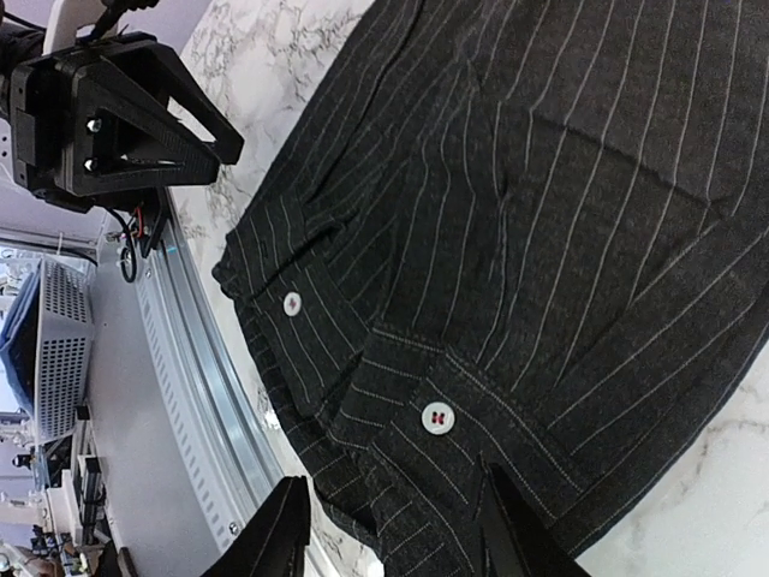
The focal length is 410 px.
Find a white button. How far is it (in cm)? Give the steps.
Position in the image: (436, 416)
Edge pixels: (426, 406), (450, 430)
Apparent size = sqrt((450 - 426)**2 + (430 - 406)**2) = 34 px
True size ~ 1.2 cm
Depth = focal length * true size / apparent size = 410 * 1.2 / 34 = 14.5 cm
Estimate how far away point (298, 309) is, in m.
0.196
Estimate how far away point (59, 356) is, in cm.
54.0
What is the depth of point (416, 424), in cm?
14.1
